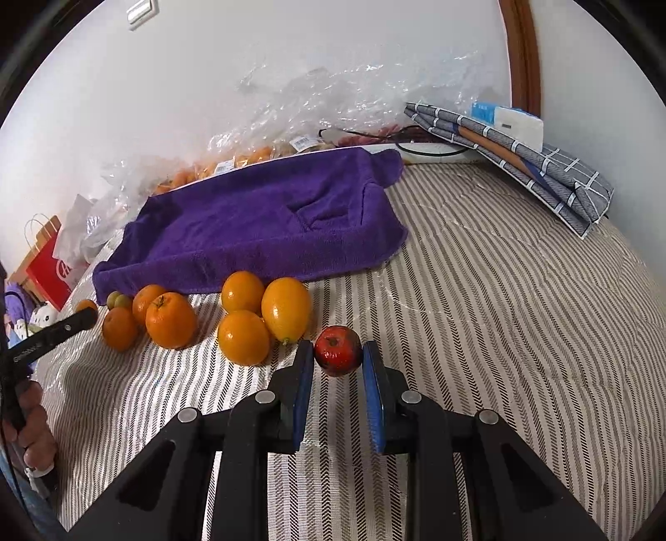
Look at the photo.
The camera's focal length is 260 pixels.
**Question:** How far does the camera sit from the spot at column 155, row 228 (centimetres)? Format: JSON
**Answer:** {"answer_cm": 30.7}

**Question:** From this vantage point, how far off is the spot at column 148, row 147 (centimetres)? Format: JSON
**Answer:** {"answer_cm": 42.6}

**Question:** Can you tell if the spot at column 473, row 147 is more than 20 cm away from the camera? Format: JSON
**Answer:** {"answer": true}

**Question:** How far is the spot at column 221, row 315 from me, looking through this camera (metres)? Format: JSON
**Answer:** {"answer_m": 0.185}

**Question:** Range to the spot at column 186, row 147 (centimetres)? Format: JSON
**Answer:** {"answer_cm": 44.5}

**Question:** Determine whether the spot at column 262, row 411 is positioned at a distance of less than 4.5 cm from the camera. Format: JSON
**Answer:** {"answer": false}

